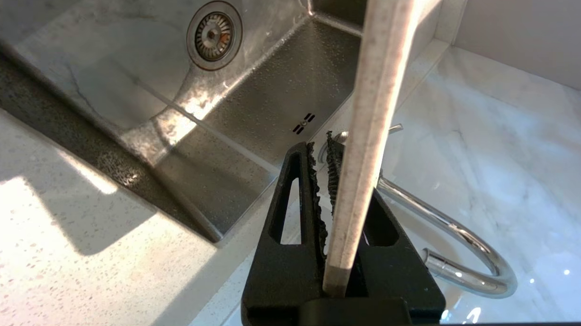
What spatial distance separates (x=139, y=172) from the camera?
0.49 metres

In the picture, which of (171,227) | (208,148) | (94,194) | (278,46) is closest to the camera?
(94,194)

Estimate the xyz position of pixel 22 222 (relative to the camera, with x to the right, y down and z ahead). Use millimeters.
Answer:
(-188, 42, 211)

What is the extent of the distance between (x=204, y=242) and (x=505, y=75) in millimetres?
694

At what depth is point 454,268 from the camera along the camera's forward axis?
32.3 cm

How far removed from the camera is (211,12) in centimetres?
48.7

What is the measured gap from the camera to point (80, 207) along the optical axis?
0.24 m

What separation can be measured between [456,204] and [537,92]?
0.32 metres

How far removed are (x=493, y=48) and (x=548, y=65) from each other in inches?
4.23

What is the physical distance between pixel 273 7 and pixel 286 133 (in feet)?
0.82

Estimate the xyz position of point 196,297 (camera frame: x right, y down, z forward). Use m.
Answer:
(-0.147, 0.210, 0.473)

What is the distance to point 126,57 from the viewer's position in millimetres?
420

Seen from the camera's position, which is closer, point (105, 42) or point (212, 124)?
point (105, 42)

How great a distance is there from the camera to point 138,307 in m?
0.37

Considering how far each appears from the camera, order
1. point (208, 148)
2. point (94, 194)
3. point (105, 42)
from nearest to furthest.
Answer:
point (94, 194), point (105, 42), point (208, 148)

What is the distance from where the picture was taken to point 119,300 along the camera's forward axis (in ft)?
1.10

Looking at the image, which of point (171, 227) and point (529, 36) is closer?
point (171, 227)

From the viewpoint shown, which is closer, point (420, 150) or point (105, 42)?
point (105, 42)

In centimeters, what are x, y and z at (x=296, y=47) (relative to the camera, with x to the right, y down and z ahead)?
(1.1, -24.1, 63.2)

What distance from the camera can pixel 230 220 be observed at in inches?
19.24

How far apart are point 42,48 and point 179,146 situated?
0.26m

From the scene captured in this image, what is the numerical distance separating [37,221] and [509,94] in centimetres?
77.7

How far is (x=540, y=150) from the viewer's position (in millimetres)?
556
